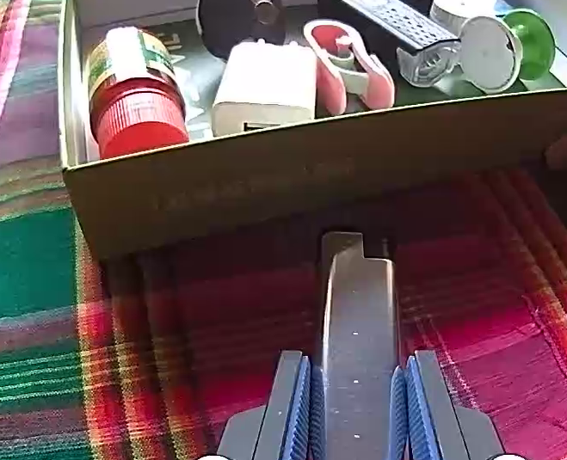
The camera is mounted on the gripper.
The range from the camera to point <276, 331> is 13.7 cm.
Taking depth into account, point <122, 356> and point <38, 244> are 4.9 cm apart.
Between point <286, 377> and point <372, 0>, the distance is 16.9 cm.
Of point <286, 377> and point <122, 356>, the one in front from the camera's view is point <286, 377>.
